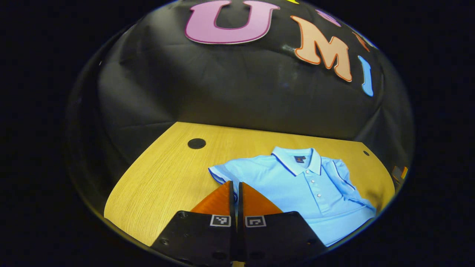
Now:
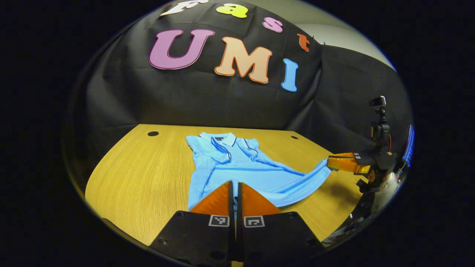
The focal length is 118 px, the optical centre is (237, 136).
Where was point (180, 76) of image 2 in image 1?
[240, 55]
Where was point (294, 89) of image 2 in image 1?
[371, 93]
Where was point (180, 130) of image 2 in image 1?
[240, 138]
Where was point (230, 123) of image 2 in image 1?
[305, 129]
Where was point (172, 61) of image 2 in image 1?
[225, 33]
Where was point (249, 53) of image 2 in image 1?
[328, 41]
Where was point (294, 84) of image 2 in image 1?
[371, 87]
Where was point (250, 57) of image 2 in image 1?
[331, 46]
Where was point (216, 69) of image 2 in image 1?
[296, 51]
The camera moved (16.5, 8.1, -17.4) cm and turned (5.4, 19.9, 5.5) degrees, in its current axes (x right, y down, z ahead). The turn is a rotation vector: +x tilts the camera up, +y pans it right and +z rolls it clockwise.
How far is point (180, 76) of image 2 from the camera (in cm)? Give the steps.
Same point in image 1: (240, 55)
Lens distortion: too large to triangulate
Depth by eye ≈ 47.3 cm
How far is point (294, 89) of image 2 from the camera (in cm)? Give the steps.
Same point in image 1: (371, 93)
Lens distortion: too large to triangulate
Depth by eye ≈ 68.6 cm
